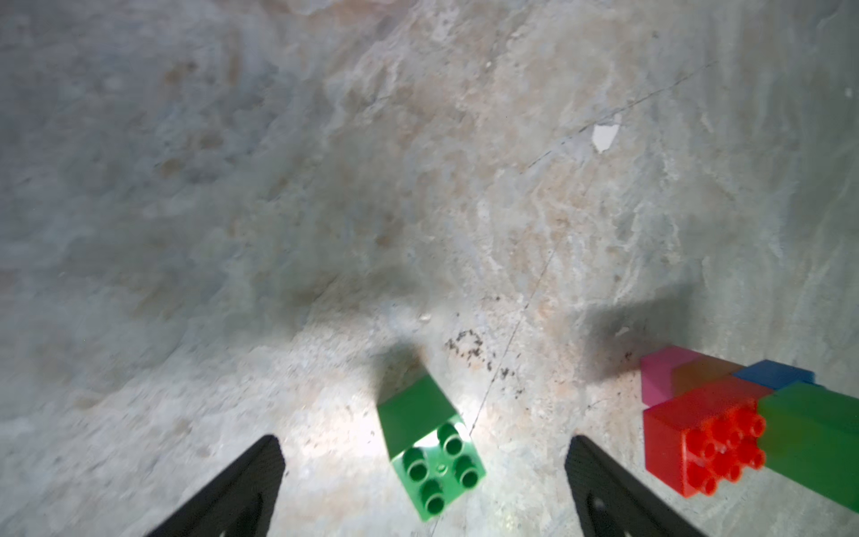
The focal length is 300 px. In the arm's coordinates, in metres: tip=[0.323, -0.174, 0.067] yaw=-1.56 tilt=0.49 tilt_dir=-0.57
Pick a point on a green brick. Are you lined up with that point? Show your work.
Green brick: pixel (436, 463)
Where the gripper would land: (391, 371)
Gap right in the picture: about 0.011 m
Gap up in the picture: about -0.022 m
Picture right, in the arm's axes = (cos(yaw), sin(yaw)) = (cos(-1.56), sin(-1.56)) = (0.011, -1.000)
Picture up, in the arm's axes = (-sin(yaw), cos(yaw)) = (1.000, 0.011)
Move = gap right * picture right + gap up * picture up = 0.011 * (0.011, -1.000) + (-0.022) * (1.000, 0.011) = (-0.022, -0.011) m
Goal = tip + move = (0.323, -0.174) + (-0.022, -0.011) = (0.301, -0.185) m
Length of the move = sqrt((-0.022)^2 + (-0.011)^2) = 0.025 m
Lined up (within 0.02 m)? 0.025 >= 0.02, so no
